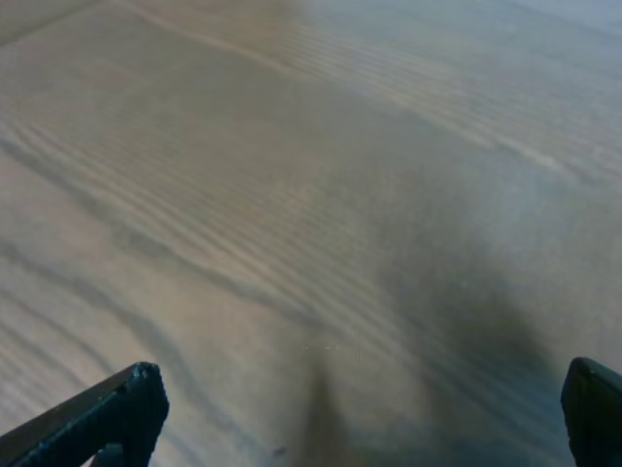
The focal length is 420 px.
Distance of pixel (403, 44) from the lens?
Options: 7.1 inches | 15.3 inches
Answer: 15.3 inches
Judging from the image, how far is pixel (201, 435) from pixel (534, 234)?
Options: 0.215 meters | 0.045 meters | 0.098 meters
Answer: 0.215 meters
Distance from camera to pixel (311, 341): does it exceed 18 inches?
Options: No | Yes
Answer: No
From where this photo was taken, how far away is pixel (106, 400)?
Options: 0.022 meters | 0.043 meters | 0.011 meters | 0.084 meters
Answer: 0.084 meters
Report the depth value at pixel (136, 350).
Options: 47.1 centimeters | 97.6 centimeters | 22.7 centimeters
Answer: 22.7 centimeters
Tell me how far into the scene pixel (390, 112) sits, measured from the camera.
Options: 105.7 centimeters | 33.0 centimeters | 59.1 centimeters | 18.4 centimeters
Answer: 33.0 centimeters
